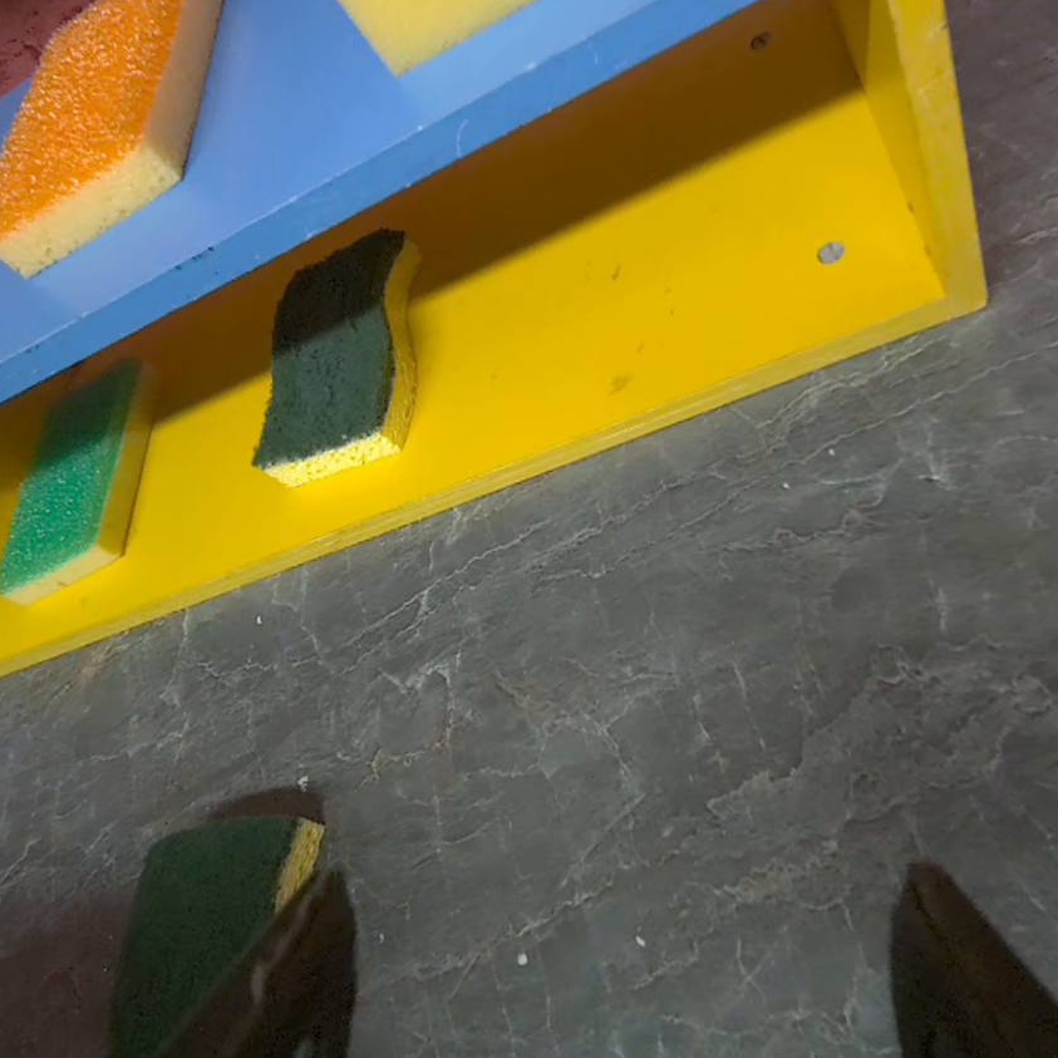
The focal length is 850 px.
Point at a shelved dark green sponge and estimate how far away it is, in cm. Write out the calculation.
Position in the image: (343, 358)
Edge pixels: (328, 475), (363, 237)
Size in pixels = sqrt((363 - 328)^2 + (475 - 237)^2) = 241 px
Real size ≈ 11.3 cm
Distance = focal length * real size / size in pixels = 850 * 11.3 / 241 = 39.9 cm
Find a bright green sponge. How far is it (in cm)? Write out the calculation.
Position in the image: (67, 536)
Edge pixels: (49, 594), (119, 364)
Size in pixels = sqrt((119 - 49)^2 + (594 - 364)^2) = 240 px
Real size ≈ 11.8 cm
Distance = focal length * real size / size in pixels = 850 * 11.8 / 240 = 41.8 cm
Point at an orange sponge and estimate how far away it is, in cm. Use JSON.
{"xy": [92, 154], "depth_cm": 25.3}
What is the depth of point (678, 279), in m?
0.334
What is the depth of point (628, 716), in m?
0.271
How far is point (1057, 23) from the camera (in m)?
0.324
